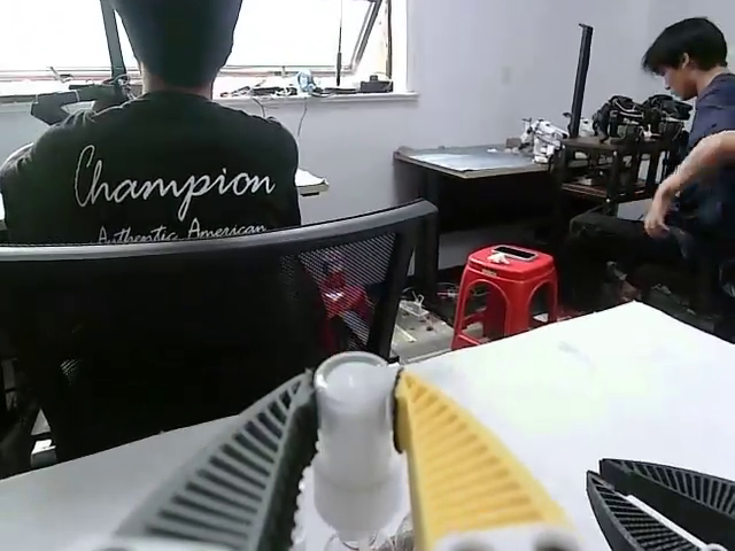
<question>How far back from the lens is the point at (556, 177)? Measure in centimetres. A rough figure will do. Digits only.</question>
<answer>209</answer>
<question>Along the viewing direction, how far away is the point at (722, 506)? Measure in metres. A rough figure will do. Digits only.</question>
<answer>0.21</answer>
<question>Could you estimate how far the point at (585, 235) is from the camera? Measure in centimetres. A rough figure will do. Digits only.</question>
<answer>184</answer>
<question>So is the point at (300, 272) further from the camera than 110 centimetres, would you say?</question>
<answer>No.</answer>
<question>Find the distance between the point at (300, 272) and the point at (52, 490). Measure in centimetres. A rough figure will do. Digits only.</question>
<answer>30</answer>
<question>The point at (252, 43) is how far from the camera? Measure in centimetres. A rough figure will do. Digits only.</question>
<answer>218</answer>
